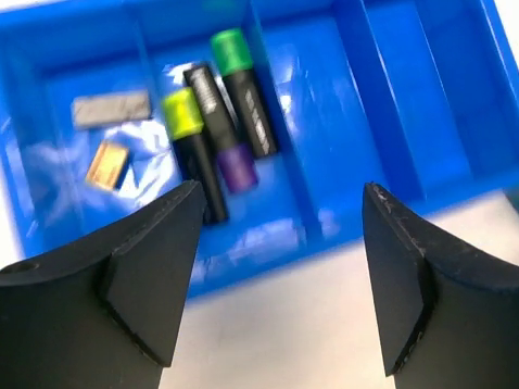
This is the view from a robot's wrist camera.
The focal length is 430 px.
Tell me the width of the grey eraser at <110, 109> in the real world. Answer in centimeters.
Approx. 2.3 cm.
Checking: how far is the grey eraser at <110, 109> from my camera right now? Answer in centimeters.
Approx. 32.3 cm.
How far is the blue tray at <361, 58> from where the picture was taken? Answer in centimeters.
Approx. 35.6 cm.
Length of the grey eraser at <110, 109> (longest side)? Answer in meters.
Approx. 0.057 m.
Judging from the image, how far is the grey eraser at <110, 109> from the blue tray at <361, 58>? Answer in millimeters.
Approx. 203 mm.
